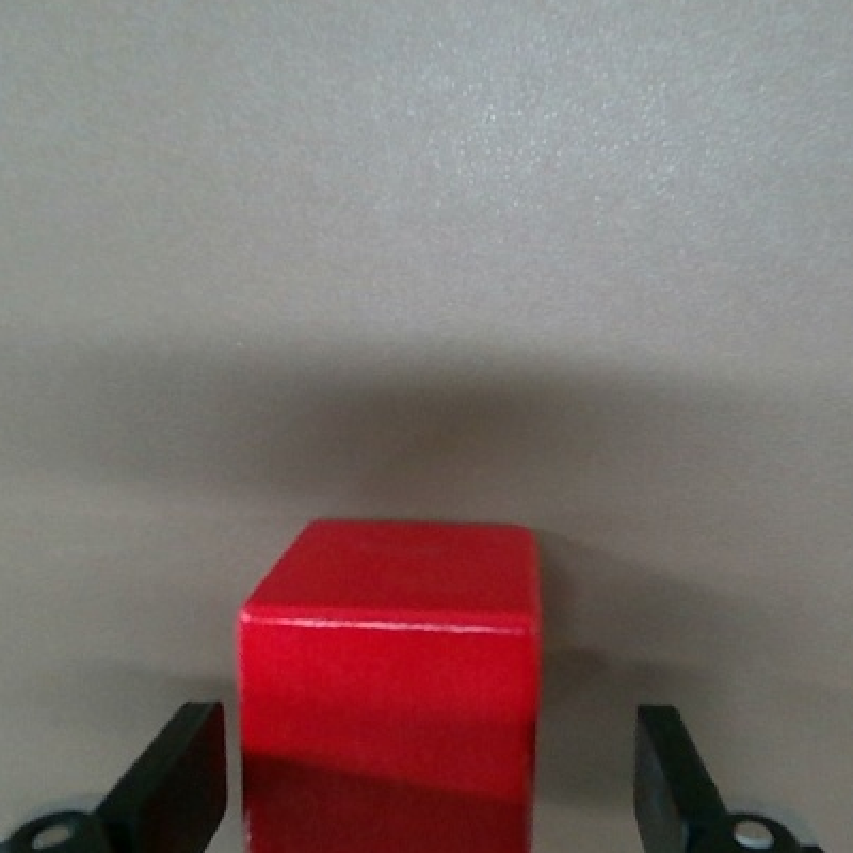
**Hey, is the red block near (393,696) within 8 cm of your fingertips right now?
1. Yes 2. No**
1. Yes

